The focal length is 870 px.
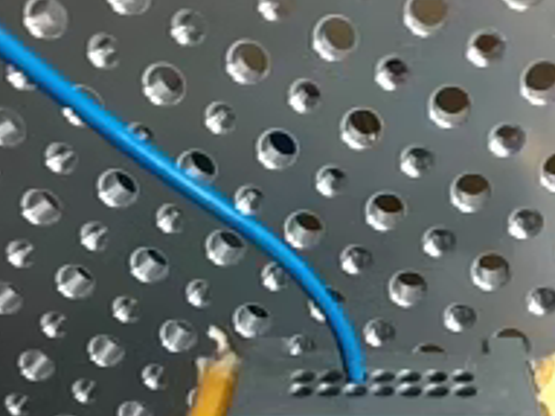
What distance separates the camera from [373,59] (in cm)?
18.8

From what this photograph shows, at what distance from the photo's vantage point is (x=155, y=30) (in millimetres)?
196

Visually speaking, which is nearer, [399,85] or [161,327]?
[399,85]

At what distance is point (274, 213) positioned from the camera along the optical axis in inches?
8.05

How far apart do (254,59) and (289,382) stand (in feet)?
0.31

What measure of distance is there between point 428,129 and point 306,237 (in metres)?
0.04

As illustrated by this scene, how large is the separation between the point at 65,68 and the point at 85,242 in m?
0.04

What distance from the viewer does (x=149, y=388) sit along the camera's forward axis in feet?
0.75

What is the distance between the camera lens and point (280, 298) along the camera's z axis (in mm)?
213

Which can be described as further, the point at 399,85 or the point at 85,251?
the point at 85,251

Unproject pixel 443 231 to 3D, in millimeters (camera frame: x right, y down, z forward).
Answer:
(39, 5, 202)

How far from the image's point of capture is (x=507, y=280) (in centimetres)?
20.0

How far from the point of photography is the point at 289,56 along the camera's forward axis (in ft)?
0.63

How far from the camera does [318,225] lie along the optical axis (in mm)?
209

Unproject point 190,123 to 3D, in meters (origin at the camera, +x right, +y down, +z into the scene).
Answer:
(-0.019, -0.019, 0.202)

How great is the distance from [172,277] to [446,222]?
68mm

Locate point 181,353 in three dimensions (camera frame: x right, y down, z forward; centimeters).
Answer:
(-2.4, 3.7, 22.4)

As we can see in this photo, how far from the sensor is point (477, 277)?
202mm

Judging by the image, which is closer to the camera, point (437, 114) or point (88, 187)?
point (437, 114)
